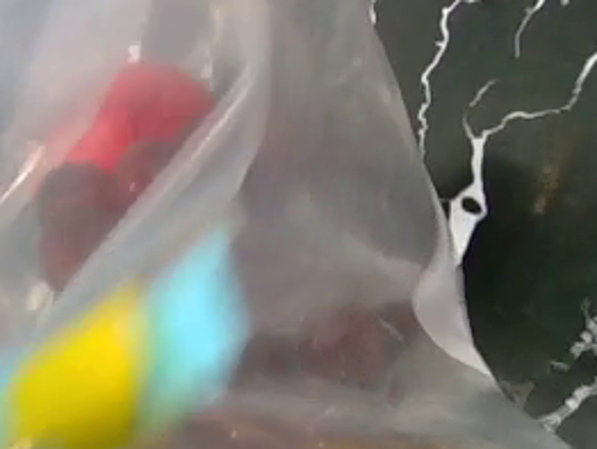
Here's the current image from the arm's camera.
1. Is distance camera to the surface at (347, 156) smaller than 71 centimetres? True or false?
True.
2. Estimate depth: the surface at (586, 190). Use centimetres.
27.1 centimetres.
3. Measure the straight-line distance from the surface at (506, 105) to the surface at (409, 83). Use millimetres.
32 millimetres.
